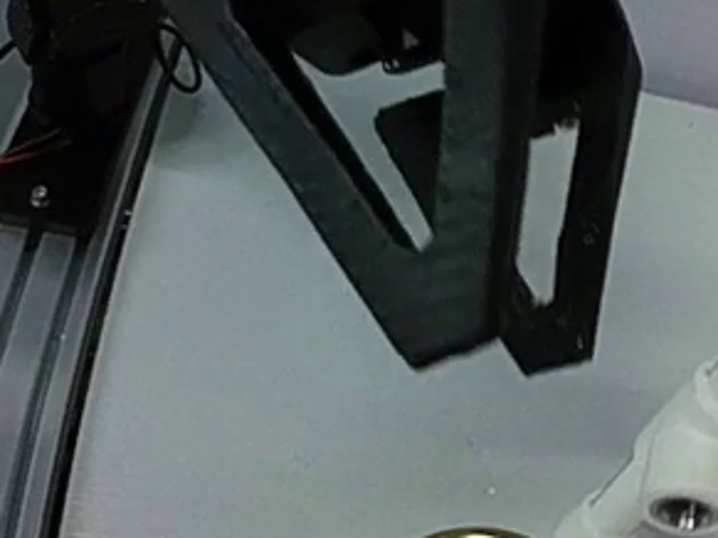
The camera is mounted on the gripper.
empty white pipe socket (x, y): 682,509
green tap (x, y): Green tap not visible.
